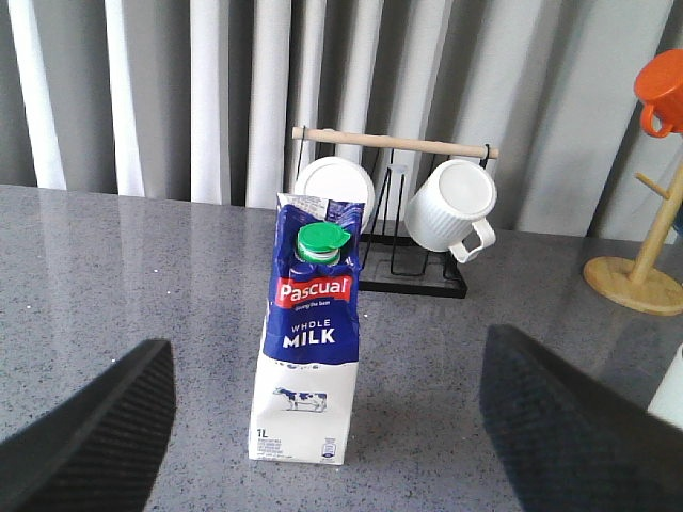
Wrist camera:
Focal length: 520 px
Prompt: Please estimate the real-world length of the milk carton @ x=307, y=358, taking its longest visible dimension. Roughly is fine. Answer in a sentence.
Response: In real life, the milk carton @ x=307, y=358 is about 21 cm long.

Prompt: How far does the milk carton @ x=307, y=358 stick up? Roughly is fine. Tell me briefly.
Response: The milk carton @ x=307, y=358 rises 20 cm from the table.

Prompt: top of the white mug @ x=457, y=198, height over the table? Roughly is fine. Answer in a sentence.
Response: Measured up from the table, the highest point of the white mug @ x=457, y=198 is at 16 cm.

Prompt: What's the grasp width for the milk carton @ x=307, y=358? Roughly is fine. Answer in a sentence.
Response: To grasp the milk carton @ x=307, y=358, the gripper must open about 7 cm.

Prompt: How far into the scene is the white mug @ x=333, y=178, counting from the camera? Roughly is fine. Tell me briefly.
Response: The camera depth at the white mug @ x=333, y=178 is 56 cm.

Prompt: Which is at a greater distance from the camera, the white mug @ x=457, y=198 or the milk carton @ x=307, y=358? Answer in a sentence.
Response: Of the white mug @ x=457, y=198 and the milk carton @ x=307, y=358, the one sitting further away is the white mug.

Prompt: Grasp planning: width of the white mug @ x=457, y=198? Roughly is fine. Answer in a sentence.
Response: The width across the white mug @ x=457, y=198 works out to 10 cm.

